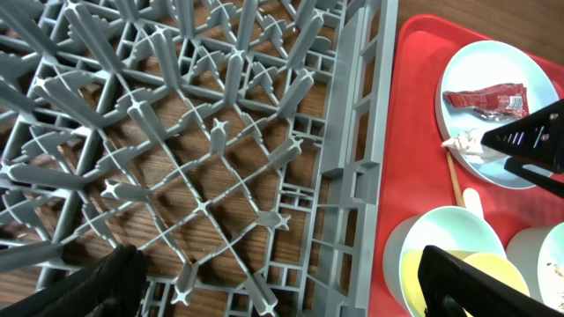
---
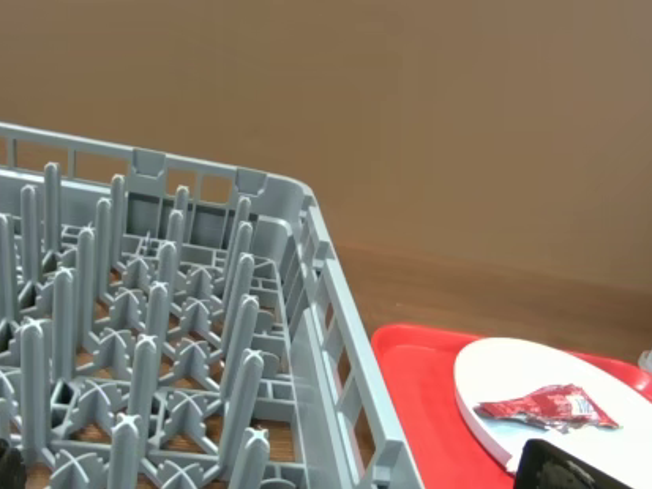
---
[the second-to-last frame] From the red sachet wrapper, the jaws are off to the left as seen in the photo.
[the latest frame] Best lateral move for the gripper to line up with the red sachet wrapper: right.
